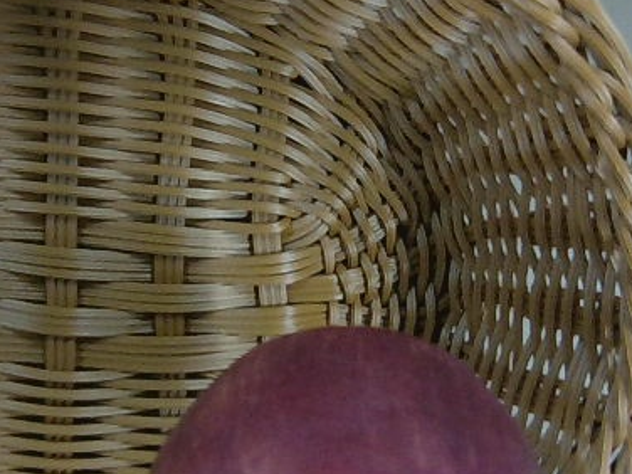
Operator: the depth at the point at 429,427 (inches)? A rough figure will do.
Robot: 5
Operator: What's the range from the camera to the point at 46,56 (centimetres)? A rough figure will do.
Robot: 21
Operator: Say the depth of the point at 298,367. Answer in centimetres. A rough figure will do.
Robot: 14
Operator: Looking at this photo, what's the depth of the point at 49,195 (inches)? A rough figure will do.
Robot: 8
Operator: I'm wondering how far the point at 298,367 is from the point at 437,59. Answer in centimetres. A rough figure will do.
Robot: 11
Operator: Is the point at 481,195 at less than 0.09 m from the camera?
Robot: No.
